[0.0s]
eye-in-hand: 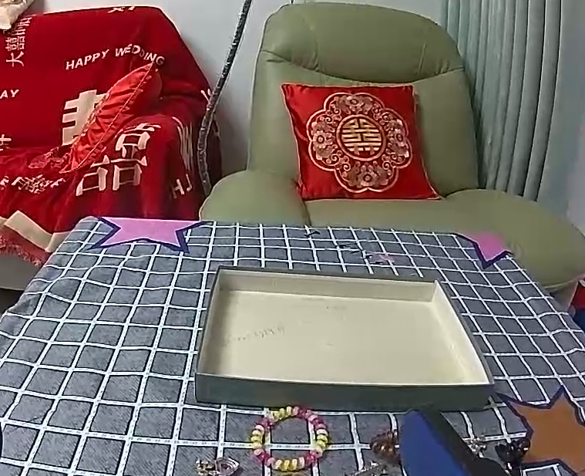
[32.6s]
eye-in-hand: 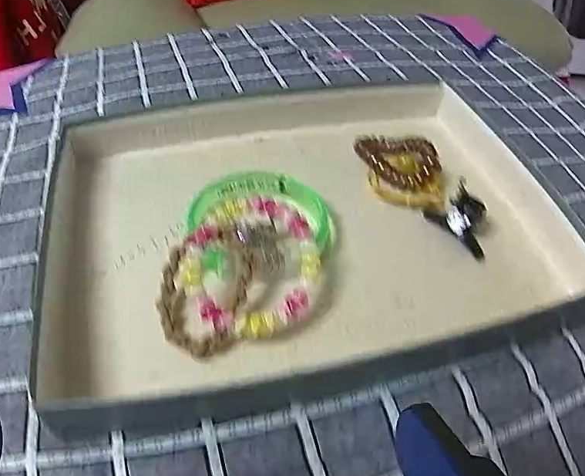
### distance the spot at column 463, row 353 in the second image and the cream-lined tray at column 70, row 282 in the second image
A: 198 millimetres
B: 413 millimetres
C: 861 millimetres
A

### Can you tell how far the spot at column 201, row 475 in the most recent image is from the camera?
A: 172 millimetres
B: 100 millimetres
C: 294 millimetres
A

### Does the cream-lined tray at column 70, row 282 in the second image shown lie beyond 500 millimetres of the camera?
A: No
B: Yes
A

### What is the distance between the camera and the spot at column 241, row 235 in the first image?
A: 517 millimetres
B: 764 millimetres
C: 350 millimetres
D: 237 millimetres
B

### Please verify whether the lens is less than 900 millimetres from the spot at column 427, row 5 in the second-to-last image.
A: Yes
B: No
B

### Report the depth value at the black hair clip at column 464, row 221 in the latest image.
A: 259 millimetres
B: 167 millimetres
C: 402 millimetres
A

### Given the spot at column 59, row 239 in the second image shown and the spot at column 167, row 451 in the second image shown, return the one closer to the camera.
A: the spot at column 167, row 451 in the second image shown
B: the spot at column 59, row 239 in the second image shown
A

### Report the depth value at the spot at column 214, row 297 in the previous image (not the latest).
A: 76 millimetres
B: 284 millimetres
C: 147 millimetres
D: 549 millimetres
D

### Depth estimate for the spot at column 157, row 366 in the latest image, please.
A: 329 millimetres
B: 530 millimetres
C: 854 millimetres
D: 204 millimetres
D

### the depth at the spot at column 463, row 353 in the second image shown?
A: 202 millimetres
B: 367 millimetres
A

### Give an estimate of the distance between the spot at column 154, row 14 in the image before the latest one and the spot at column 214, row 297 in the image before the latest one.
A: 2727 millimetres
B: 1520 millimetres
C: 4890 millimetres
B

